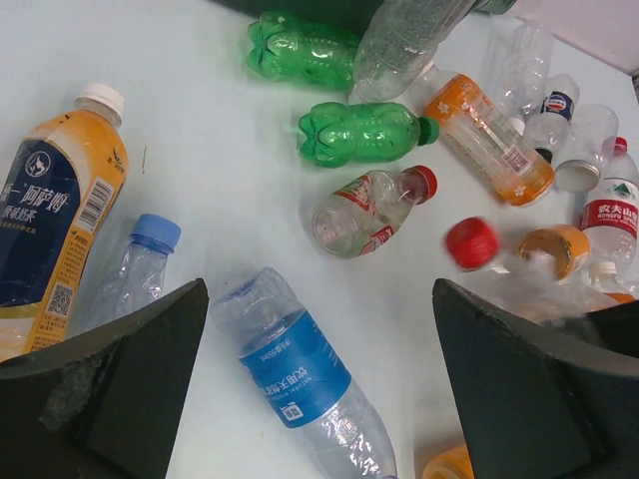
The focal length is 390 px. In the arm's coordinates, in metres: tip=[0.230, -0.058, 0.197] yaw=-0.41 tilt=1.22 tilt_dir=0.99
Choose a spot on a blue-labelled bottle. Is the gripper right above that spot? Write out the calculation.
Blue-labelled bottle: at (295, 364)
Spot straight below the gripper: (235, 324)
Error right in the image ≈ 0.040 m
Error up in the image ≈ -0.027 m
Image right, in the arm's axes = (cos(yaw), sin(yaw)) = (cos(-0.41), sin(-0.41)) = (0.917, -0.399)
Image up, in the arm's axes = (-sin(yaw), cos(yaw)) = (0.399, 0.917)
Move = error right × image right + error up × image up = 0.040 × (0.917, -0.399) + (-0.027) × (0.399, 0.917) = (0.026, -0.041) m
Goal = tip + move = (0.230, -0.058) + (0.026, -0.041) = (0.256, -0.099) m
Distance to move = √(0.026² + (-0.041)²) = 0.049 m
Lined up (within 0.02 m)? 0.049 ≥ 0.02, so no
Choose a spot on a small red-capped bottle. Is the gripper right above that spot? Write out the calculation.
Small red-capped bottle: at (371, 208)
Spot straight below the gripper: (235, 324)
Error right in the image ≈ 0.118 m
Error up in the image ≈ 0.108 m
Image right, in the arm's axes = (cos(yaw), sin(yaw)) = (cos(-0.41), sin(-0.41)) = (0.917, -0.399)
Image up, in the arm's axes = (-sin(yaw), cos(yaw)) = (0.399, 0.917)
Move = error right × image right + error up × image up = 0.118 × (0.917, -0.399) + 0.108 × (0.399, 0.917) = (0.151, 0.052) m
Goal = tip + move = (0.230, -0.058) + (0.151, 0.052) = (0.381, -0.006) m
Distance to move = √(0.151² + 0.052²) = 0.160 m
Lined up (within 0.02 m)? 0.160 ≥ 0.02, so no
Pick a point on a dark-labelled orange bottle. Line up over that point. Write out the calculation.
Dark-labelled orange bottle: at (54, 219)
Spot straight below the gripper: (235, 324)
Error right in the image ≈ -0.117 m
Error up in the image ≈ 0.057 m
Image right, in the arm's axes = (cos(yaw), sin(yaw)) = (cos(-0.41), sin(-0.41)) = (0.917, -0.399)
Image up, in the arm's axes = (-sin(yaw), cos(yaw)) = (0.399, 0.917)
Move = error right × image right + error up × image up = -0.117 × (0.917, -0.399) + 0.057 × (0.399, 0.917) = (-0.085, 0.099) m
Goal = tip + move = (0.230, -0.058) + (-0.085, 0.099) = (0.145, 0.041) m
Distance to move = √((-0.085)² + 0.099²) = 0.130 m
Lined up before moving (within 0.02 m)? 0.130 ≥ 0.02, so no
